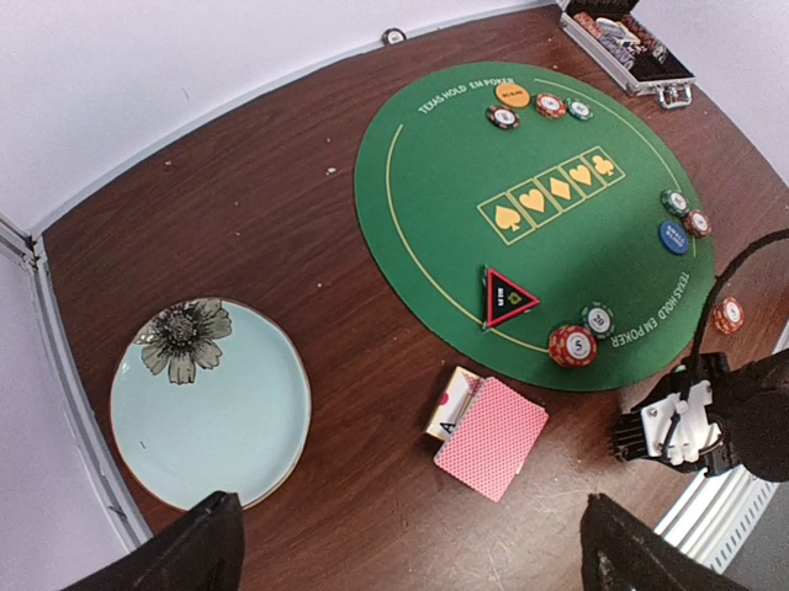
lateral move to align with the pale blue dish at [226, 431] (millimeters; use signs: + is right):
-162
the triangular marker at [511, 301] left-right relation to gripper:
right
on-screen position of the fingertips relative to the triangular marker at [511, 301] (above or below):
below
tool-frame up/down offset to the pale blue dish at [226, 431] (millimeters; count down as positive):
151
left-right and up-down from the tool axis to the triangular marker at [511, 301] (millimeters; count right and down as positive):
[99, 70]
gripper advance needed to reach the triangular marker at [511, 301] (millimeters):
302
